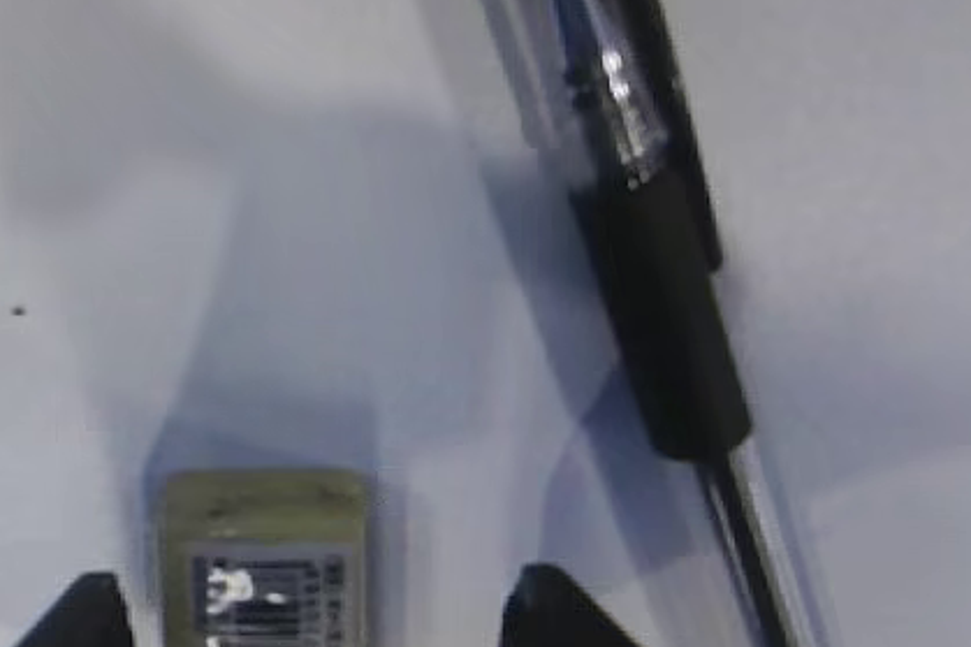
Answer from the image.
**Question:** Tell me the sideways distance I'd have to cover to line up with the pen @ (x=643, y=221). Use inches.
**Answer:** right by 1.2 in

